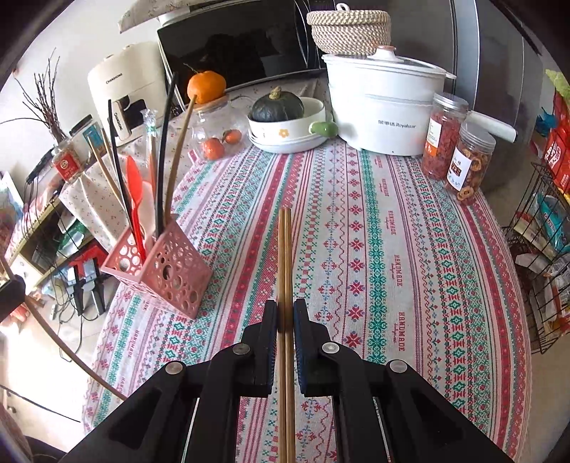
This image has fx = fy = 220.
Find a red spoon and give the pixel.
=> (134, 199)
patterned tablecloth visible?
=> yes
How far off is the dark squash from whoever took this picture (cm)?
=> 33.0
Could you tell me how far apart the spot at (111, 312) and the spot at (242, 277) really are (cm)?
=> 22.2
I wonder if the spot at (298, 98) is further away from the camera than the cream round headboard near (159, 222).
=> not in this picture
Between the spot at (208, 157) and the spot at (296, 290), how far is it (cm)?
=> 35.5
